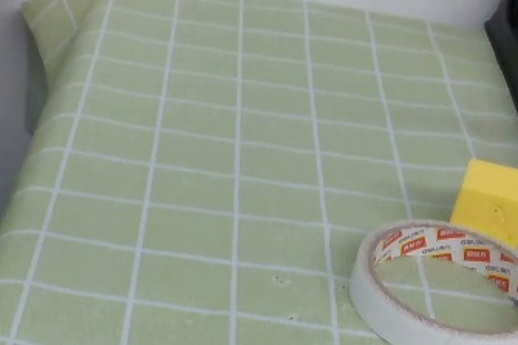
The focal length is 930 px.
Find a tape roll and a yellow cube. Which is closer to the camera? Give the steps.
Tape roll: at (432, 341), depth ≈ 42.3 cm
Yellow cube: at (494, 201), depth ≈ 47.6 cm
Compare the depths: 42.3 < 47.6
Closer: tape roll
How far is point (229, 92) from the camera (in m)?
0.610
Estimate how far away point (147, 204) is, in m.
0.498
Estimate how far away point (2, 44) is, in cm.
78.5
